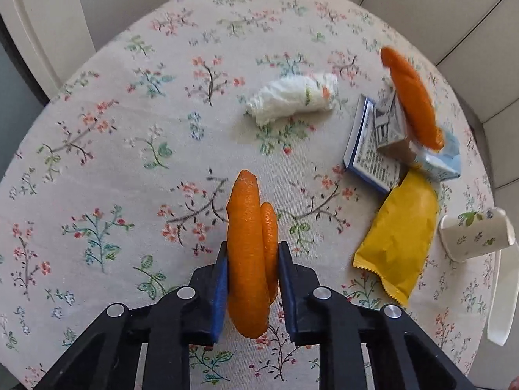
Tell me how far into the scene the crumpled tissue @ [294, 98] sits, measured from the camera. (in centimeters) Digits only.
16
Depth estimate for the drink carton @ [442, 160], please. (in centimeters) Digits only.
18
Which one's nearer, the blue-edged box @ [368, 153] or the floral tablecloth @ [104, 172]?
floral tablecloth
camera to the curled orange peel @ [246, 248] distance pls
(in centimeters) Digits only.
10
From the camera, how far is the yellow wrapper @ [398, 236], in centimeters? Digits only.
16
